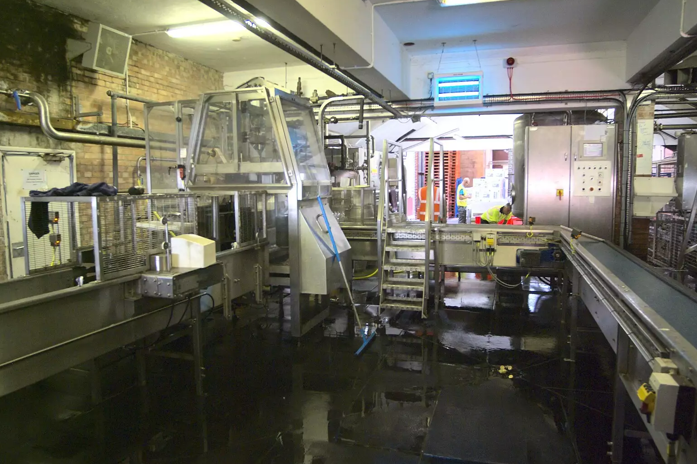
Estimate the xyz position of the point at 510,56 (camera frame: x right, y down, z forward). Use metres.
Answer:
(2.34, -2.53, 6.55)

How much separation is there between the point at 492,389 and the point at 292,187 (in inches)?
98.0

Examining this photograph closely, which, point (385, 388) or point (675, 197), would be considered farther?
point (675, 197)

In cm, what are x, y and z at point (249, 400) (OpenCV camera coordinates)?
(-72, 121, 327)

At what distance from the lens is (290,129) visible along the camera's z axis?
4.65 metres

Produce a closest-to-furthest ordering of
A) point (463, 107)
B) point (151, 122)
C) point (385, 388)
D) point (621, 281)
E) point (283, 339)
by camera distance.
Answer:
1. point (621, 281)
2. point (385, 388)
3. point (283, 339)
4. point (151, 122)
5. point (463, 107)

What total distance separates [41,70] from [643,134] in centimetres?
742

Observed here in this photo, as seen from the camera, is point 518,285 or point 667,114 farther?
point 667,114

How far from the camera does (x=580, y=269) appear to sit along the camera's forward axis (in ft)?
10.4

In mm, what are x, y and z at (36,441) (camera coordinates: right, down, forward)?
(-1893, 1274, 2757)

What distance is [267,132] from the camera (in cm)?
456

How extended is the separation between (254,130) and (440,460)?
341 centimetres

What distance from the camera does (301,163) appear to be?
15.2 feet

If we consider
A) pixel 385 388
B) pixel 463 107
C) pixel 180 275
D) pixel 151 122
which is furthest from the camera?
pixel 463 107

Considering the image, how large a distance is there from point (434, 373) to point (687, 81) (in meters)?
4.84

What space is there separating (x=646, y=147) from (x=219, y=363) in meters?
5.85

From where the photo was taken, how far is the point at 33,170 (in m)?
5.08

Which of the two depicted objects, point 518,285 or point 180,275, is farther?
point 518,285

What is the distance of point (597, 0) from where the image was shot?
4.75 m

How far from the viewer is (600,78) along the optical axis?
6.18 m

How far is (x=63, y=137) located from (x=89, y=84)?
47.5 inches

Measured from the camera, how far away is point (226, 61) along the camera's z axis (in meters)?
7.50

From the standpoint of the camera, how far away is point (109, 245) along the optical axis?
2.68 m
